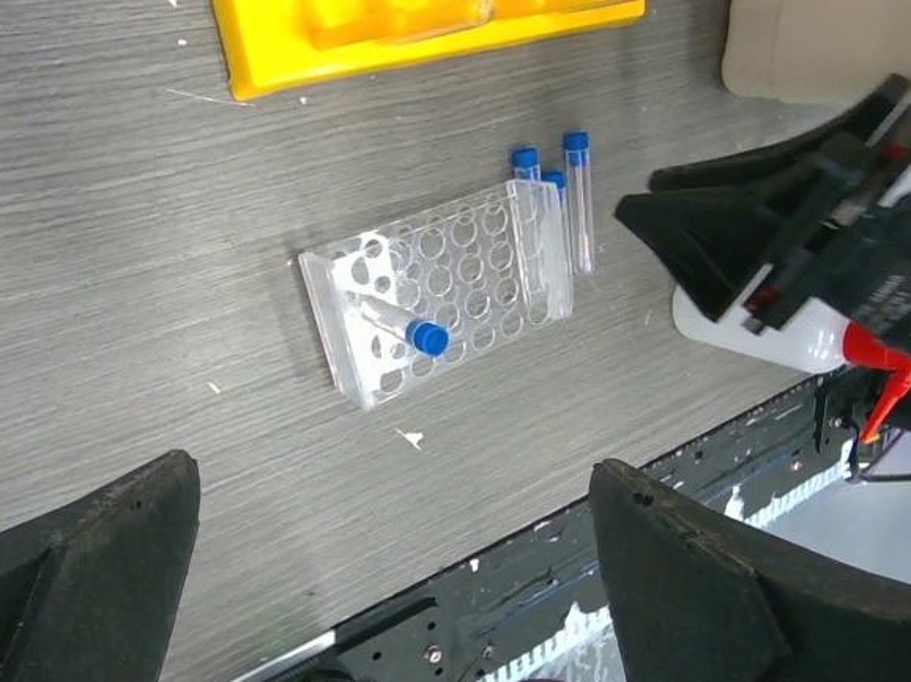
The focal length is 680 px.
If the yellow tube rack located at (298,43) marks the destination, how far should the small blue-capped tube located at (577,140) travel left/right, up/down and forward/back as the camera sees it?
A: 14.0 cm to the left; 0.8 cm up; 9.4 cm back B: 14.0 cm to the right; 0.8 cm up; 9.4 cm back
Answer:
A
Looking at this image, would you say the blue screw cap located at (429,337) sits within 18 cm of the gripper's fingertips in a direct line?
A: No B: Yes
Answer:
B
